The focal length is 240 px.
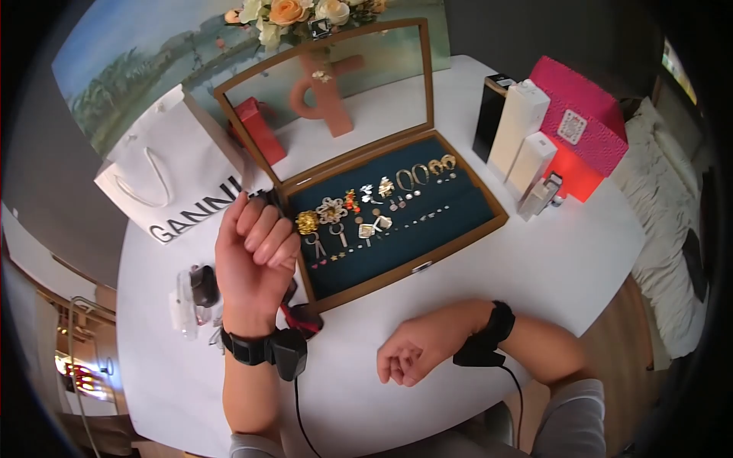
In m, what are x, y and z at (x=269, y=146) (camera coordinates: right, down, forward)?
(-0.214, -0.189, 0.503)

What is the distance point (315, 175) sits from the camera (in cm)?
45.6

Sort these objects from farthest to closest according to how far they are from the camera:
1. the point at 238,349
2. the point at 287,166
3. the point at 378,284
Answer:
1. the point at 287,166
2. the point at 378,284
3. the point at 238,349

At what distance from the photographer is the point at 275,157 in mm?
535

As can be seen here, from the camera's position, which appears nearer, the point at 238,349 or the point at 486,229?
the point at 238,349

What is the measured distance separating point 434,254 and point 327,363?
0.241 m

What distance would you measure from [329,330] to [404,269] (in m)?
0.153

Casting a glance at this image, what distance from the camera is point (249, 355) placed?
19.5cm

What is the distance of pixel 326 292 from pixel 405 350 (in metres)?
0.145

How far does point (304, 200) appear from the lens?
17.23 inches

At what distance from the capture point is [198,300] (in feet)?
1.233

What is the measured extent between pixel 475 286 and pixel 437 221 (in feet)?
0.432

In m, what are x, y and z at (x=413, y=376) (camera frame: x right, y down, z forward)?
(0.062, 0.175, 0.227)

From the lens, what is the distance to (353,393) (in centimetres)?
30.7

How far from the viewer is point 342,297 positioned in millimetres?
338

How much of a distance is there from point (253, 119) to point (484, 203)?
494 mm

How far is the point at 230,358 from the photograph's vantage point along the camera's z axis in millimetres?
205

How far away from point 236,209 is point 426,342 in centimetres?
24.7

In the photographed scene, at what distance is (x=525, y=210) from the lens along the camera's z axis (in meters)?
0.333

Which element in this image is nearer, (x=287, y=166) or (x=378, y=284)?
(x=378, y=284)

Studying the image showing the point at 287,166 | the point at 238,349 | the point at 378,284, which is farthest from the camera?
the point at 287,166

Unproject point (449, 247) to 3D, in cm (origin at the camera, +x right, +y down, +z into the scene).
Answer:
(13.8, 3.3, 34.5)
